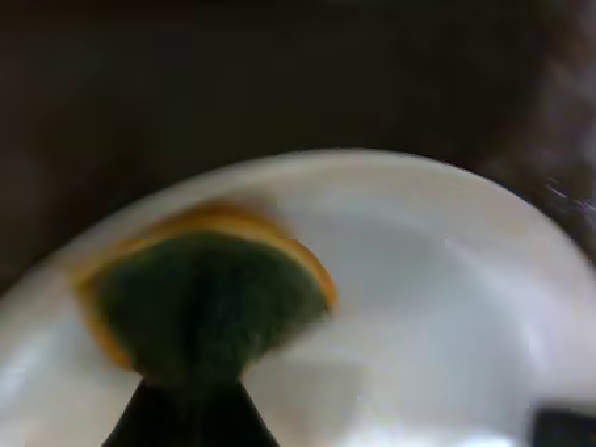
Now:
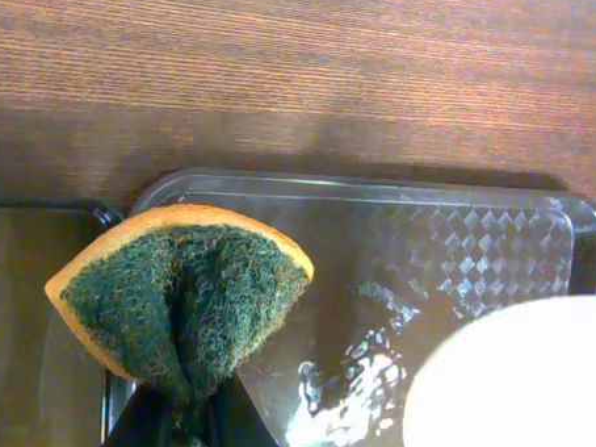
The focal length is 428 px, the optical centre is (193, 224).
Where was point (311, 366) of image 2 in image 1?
out of view
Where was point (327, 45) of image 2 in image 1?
out of view
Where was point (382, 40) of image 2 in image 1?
out of view
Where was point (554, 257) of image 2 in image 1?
out of view
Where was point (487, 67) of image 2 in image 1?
out of view
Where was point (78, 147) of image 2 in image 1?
out of view
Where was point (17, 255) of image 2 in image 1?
out of view
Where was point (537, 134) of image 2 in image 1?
out of view
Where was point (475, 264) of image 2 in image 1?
out of view
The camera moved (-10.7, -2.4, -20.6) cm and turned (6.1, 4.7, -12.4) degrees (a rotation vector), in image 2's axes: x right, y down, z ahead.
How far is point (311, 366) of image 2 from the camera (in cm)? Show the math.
In image 1: out of view, so can't triangulate
Depth by eye ~ 30.4 cm
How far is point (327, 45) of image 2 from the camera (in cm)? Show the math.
In image 1: out of view, so can't triangulate
Depth by eye ~ 28.4 cm
